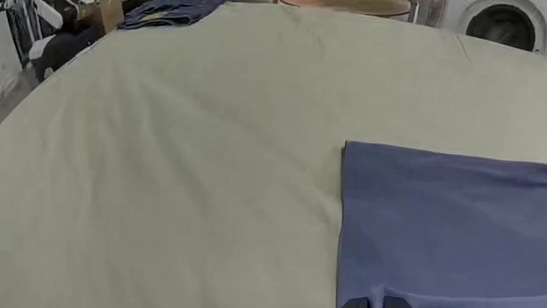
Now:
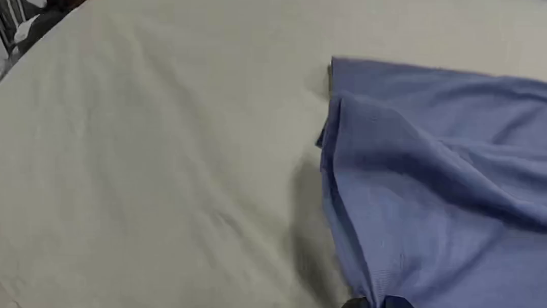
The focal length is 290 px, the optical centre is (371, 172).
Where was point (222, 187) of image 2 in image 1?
[232, 295]
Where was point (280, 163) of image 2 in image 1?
[290, 273]
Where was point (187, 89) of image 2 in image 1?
[195, 175]
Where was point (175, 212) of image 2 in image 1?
out of view
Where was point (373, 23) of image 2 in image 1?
[384, 102]
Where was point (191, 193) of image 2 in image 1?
[202, 297]
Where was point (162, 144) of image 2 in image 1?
[171, 237]
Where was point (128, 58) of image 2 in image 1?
[135, 124]
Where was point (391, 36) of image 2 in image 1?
[403, 119]
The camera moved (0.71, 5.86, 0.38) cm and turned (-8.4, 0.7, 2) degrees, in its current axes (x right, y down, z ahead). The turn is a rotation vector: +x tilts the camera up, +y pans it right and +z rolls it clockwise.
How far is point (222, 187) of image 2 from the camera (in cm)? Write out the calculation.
In image 1: (232, 295)
Lens distortion: too large to triangulate
Depth ~ 20.6 cm
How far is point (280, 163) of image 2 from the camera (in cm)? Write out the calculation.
In image 1: (290, 273)
Lens distortion: too large to triangulate
Depth ~ 22.7 cm
